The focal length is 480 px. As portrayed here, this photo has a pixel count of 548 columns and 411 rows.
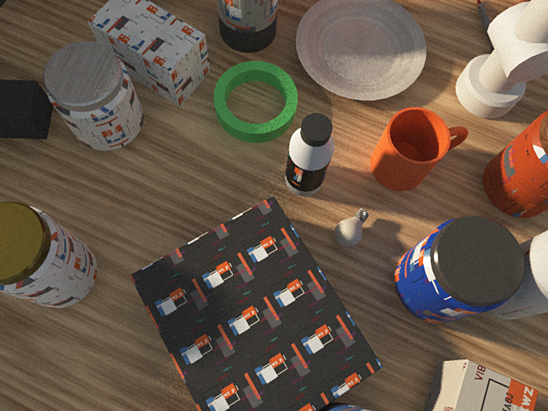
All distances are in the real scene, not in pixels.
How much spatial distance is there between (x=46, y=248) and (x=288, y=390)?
9.71 inches

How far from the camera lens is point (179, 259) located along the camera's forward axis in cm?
47.7

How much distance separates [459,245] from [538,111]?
307mm

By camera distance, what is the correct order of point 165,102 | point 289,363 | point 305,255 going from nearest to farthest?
point 289,363, point 305,255, point 165,102

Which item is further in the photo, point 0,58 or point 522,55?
point 0,58

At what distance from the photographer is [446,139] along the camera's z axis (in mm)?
519

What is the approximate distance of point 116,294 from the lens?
1.719 feet

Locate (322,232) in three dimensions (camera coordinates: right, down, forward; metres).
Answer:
(0.057, 0.031, 0.557)

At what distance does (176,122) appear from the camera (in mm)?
597

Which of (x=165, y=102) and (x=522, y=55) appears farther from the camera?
(x=165, y=102)

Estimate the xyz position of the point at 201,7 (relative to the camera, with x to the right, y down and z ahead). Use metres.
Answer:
(-0.100, -0.271, 0.658)

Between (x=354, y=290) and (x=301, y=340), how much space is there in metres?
0.108

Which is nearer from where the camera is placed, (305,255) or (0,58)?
(305,255)

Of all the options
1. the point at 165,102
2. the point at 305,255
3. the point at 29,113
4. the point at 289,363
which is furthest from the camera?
the point at 165,102

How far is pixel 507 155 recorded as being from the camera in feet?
1.724

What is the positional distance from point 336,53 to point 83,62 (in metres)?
0.317

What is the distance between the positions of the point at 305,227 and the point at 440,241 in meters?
0.171

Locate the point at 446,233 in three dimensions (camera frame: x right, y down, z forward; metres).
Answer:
(0.155, 0.026, 0.432)

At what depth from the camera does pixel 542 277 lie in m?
0.414

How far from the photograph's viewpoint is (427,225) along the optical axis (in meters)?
0.565

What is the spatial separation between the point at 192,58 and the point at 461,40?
0.368 meters

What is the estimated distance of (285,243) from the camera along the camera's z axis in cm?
48.7

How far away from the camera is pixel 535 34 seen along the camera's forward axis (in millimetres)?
492
